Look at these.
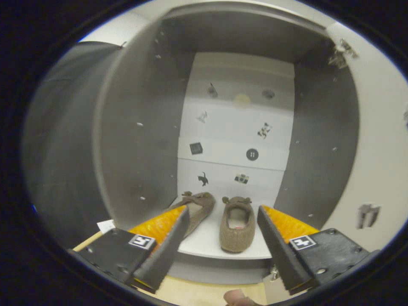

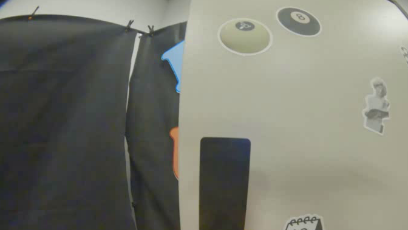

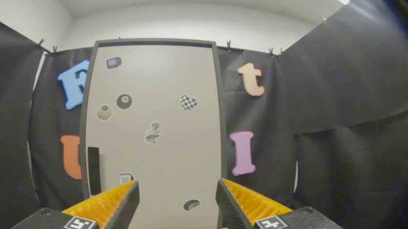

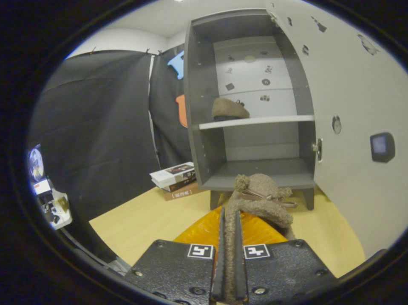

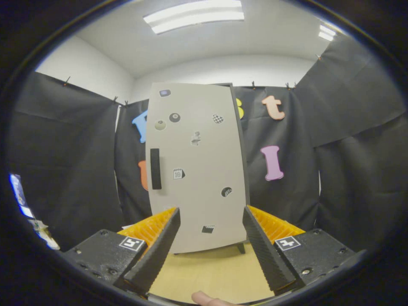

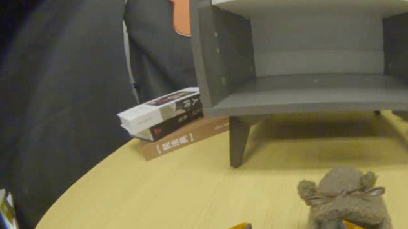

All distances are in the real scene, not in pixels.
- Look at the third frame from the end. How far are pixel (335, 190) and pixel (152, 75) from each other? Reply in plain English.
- The estimated distance from pixel (152, 75) to pixel (335, 190) is 140.4 centimeters.
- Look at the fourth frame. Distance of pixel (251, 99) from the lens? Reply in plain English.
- Looking through the camera, pixel (251, 99) is about 55.1 centimeters away.
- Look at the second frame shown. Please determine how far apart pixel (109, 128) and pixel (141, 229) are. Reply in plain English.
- The distance separating pixel (109, 128) and pixel (141, 229) is roughly 80.9 centimeters.
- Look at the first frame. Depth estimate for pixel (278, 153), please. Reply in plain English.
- From the lens, pixel (278, 153) is about 35.7 centimeters away.
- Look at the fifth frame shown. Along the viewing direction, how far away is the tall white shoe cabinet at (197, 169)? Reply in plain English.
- The camera sees the tall white shoe cabinet at (197, 169) at a depth of 46.5 centimeters.
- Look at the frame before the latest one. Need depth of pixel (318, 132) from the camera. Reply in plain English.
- From where the picture was taken, pixel (318, 132) is about 78.6 centimeters away.
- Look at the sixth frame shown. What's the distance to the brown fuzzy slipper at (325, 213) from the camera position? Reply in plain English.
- The scene depth at the brown fuzzy slipper at (325, 213) is 12.4 centimeters.
